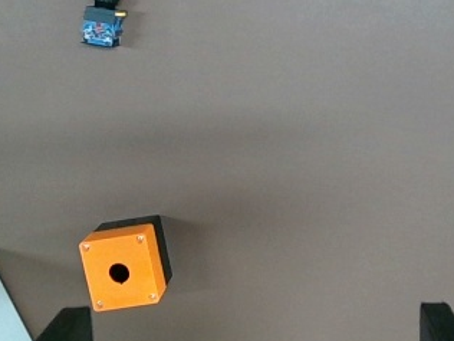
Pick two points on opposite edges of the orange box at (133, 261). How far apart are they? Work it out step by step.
Actual size ≈ 8.6 cm
Endpoints: (84, 271), (166, 256)
Size in pixels = √((166 - 84)² + (271 - 256)²) = 83 px
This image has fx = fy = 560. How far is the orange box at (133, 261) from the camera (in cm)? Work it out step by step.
Distance = focal length · actual size / size in pixels = 560 · 8.6 / 83 = 58.0 cm
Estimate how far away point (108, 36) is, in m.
0.58
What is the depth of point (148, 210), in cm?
63.7
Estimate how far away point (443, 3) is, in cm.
59.9
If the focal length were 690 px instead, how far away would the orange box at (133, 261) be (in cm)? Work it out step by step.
Distance = focal length · actual size / size in pixels = 690 · 8.6 / 83 = 71.5 cm
